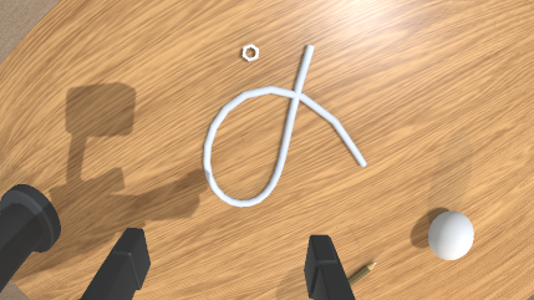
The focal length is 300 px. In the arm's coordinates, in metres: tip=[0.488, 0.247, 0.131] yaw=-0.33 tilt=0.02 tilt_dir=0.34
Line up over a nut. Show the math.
Nut: at (254, 47)
Going straight down, the gripper lands at: (237, 139)
Gap right in the image ≈ 0.013 m
Gap up in the image ≈ 0.082 m
Image right, in the arm's axes = (cos(yaw), sin(yaw)) = (cos(-0.33), sin(-0.33)) = (0.946, -0.324)
Image up, in the arm's axes = (-sin(yaw), cos(yaw)) = (0.324, 0.946)
Move = gap right × image right + gap up × image up = 0.013 × (0.946, -0.324) + 0.082 × (0.324, 0.946) = (0.039, 0.073) m
Goal = tip + move = (0.488, 0.247) + (0.039, 0.073) = (0.527, 0.320) m
Length of the move = √(0.039² + 0.073²) = 0.083 m
Lined up to begin with (within 0.02 m)? 0.083 ≥ 0.02, so no
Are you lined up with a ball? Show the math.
Ball: at (451, 235)
Going straight down, the gripper lands at: (237, 139)
Gap right in the image ≈ 0.226 m
Gap up in the image ≈ -0.080 m
Image right, in the arm's axes = (cos(yaw), sin(yaw)) = (cos(-0.33), sin(-0.33)) = (0.946, -0.324)
Image up, in the arm's axes = (-sin(yaw), cos(yaw)) = (0.324, 0.946)
Move = gap right × image right + gap up × image up = 0.226 × (0.946, -0.324) + (-0.080) × (0.324, 0.946) = (0.188, -0.149) m
Goal = tip + move = (0.488, 0.247) + (0.188, -0.149) = (0.676, 0.098) m
Length of the move = √(0.188² + (-0.149)²) = 0.240 m
Lined up (within 0.02 m)? 0.240 ≥ 0.02, so no
